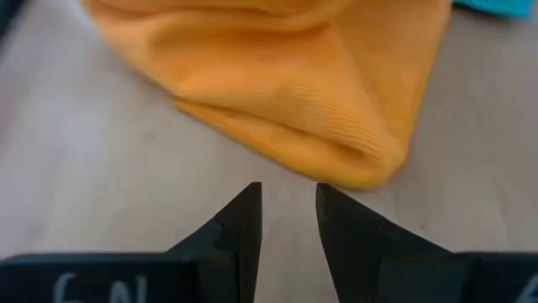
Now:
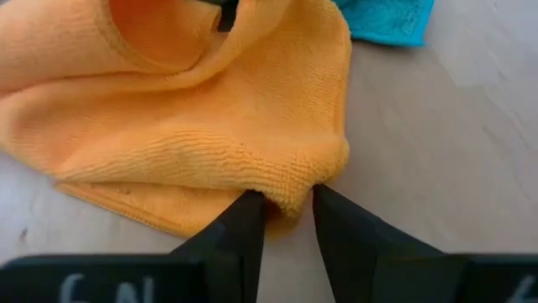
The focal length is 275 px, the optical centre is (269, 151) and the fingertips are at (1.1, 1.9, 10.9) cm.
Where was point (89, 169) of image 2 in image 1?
[205, 94]
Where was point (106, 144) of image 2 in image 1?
[224, 72]
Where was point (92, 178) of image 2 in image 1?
[205, 101]
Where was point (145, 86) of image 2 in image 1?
[262, 25]
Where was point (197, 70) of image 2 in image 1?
[307, 16]
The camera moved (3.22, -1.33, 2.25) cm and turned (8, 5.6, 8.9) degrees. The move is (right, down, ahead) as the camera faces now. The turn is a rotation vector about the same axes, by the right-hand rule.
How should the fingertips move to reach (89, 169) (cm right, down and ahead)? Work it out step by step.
In image 1: (205, 94)
Lens distortion: small
Corrected for the turn = (205, 94) rotated by (-8, -5.6, -8.9) degrees = (172, 145)
Shift in x = 172 − 89 = 83 px
Pixels from centre = 172 − 269 = -97 px
Depth = (focal length × move right − pixels from centre × move ahead) ÷ shift = (275 × 3.22 − (-97) × 2.25) ÷ 83 = (885.5 − (-218.25)) ÷ 83 = 1103.75 ÷ 83 = 13.3 cm
Right of the camera = (x − centre x) × depth ÷ focal length = (89 − 269) × 13.3 ÷ 275 = -8.7 cm
Down from the camera = (y − centre y) × depth ÷ focal length = (169 − 151) × 13.3 ÷ 275 = 0.9 cm
Offset = (right, down, depth) − fingertips = (-8.7, 0.9, 13.3) − (1.1, 1.9, 10.9) = (-9.8, -1.0, 2.4) cm
Between the fingers? no
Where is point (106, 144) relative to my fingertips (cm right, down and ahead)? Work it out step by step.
In image 1: (224, 72)
Lens distortion: small
Corrected for the turn = (224, 72) rotated by (-8, -5.6, -8.9) degrees = (189, 121)
Shift in x = 189 − 106 = 83 px
Pixels from centre = 189 − 269 = -80 px
Depth = (focal length × move right − pixels from centre × move ahead) ÷ shift = (275 × 3.22 − (-80) × 2.25) ÷ 83 = (885.5 − (-180)) ÷ 83 = 1065.5 ÷ 83 = 12.8 cm
Right of the camera = (x − centre x) × depth ÷ focal length = (106 − 269) × 12.8 ÷ 275 = -7.6 cm
Down from the camera = (y − centre y) × depth ÷ focal length = (144 − 151) × 12.8 ÷ 275 = -0.3 cm
Offset = (right, down, depth) − fingertips = (-7.6, -0.3, 12.8) − (1.1, 1.9, 10.9) = (-8.7, -2.2, 1.9) cm
Between the fingers? no
